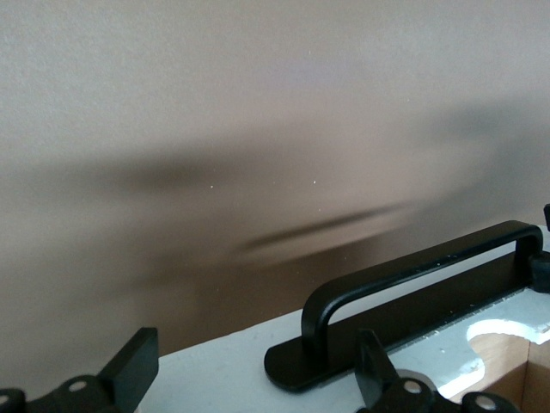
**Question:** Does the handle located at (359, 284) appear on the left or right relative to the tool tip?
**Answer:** right

